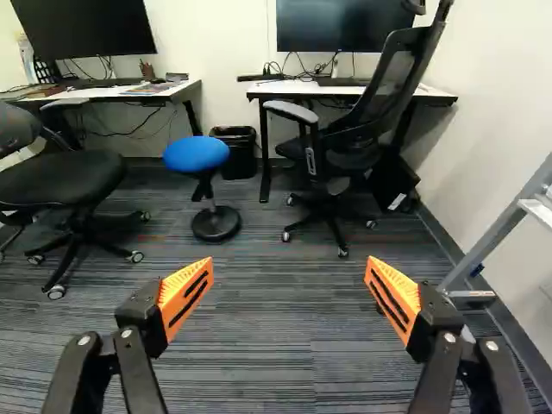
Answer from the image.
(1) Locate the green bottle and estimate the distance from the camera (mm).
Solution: not found
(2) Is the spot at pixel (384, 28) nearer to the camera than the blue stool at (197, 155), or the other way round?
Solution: blue stool at (197, 155)
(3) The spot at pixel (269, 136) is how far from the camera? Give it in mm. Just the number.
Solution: 1891
